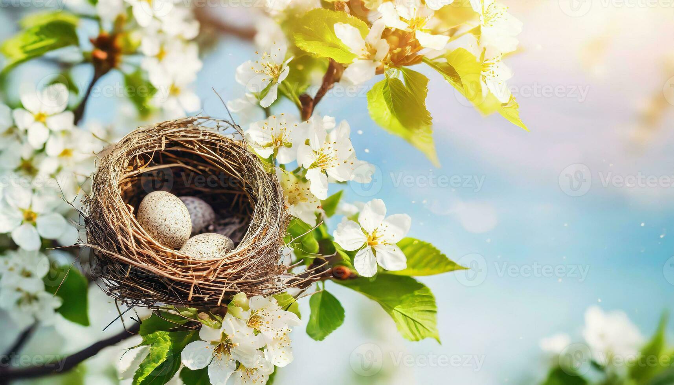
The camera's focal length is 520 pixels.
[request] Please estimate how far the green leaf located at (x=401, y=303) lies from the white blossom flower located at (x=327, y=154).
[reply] 71 mm.
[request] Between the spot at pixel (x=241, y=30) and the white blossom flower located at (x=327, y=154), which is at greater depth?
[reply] The spot at pixel (x=241, y=30).
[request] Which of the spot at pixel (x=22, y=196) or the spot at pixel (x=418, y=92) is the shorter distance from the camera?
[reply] The spot at pixel (x=418, y=92).
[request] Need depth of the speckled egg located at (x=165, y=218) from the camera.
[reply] 226 mm.
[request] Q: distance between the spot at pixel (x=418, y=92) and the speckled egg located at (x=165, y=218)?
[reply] 119 mm.
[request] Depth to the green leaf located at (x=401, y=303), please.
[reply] 222 mm.
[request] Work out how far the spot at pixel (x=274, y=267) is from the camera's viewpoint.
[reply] 213 mm.
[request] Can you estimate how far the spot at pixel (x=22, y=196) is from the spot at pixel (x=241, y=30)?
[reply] 146 mm.
